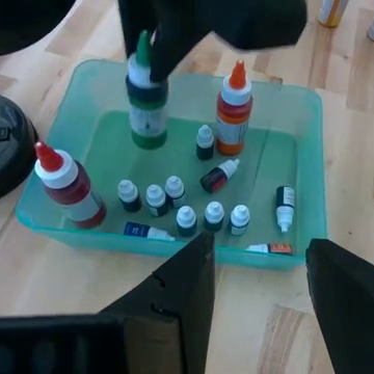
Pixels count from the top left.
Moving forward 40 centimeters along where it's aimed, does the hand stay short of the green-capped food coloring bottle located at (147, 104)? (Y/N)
N.

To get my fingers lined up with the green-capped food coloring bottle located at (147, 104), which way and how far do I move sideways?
Left 82 millimeters.

